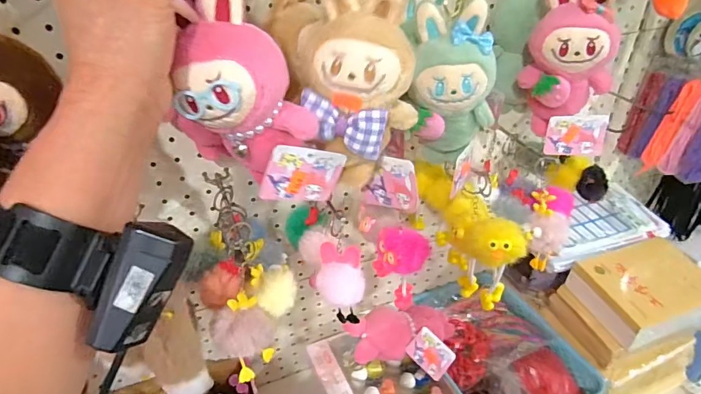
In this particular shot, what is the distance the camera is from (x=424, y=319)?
0.68 metres

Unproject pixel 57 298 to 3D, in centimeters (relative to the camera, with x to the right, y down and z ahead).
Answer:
(-15.2, 5.2, 23.3)

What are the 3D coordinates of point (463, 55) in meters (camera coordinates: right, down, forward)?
(0.100, -0.125, 0.399)

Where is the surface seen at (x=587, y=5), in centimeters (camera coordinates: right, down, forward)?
(22.7, -18.3, 43.1)

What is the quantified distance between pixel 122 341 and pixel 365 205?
0.34m

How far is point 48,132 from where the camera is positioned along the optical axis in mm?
234

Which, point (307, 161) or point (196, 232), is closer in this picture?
point (307, 161)

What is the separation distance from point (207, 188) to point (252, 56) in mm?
276

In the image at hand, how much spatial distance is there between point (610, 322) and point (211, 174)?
22.41 inches

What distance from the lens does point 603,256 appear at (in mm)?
677

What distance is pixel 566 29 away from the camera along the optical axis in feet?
1.43

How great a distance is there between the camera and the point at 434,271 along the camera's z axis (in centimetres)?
77.6

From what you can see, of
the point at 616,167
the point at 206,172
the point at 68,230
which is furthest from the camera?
the point at 616,167

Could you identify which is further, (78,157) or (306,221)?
(306,221)

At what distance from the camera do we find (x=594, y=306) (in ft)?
2.13

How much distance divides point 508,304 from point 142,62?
72.8 cm

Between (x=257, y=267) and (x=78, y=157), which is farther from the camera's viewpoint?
(x=257, y=267)

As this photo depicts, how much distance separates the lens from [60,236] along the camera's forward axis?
0.739 feet

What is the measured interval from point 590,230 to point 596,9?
38.8cm

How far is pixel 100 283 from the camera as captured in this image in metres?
0.24

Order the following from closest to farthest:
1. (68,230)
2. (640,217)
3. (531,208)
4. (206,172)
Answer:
(68,230)
(206,172)
(531,208)
(640,217)

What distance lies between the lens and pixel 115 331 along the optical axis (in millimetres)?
236

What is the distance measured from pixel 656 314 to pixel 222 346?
22.28 inches
